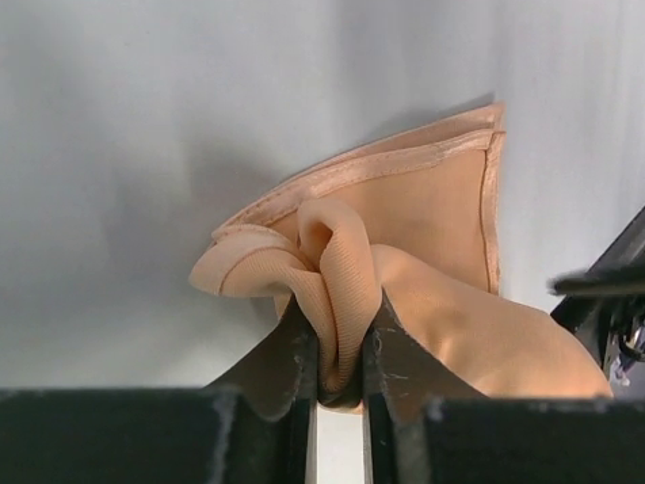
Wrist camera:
farther item, the spot at pixel (451, 213) vs the spot at pixel (63, 349): the spot at pixel (451, 213)
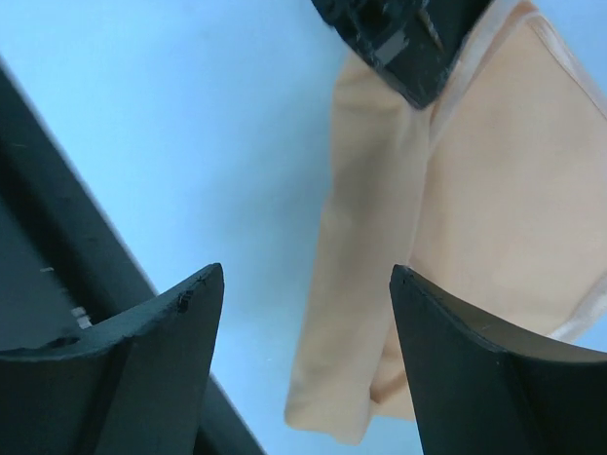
farther item, the spot at pixel (441, 375) vs the spot at pixel (360, 118): the spot at pixel (360, 118)
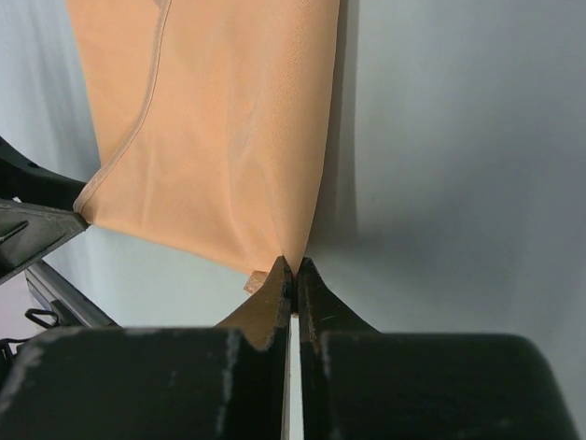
farther item, the spot at pixel (39, 98) vs the spot at pixel (449, 117): the spot at pixel (39, 98)
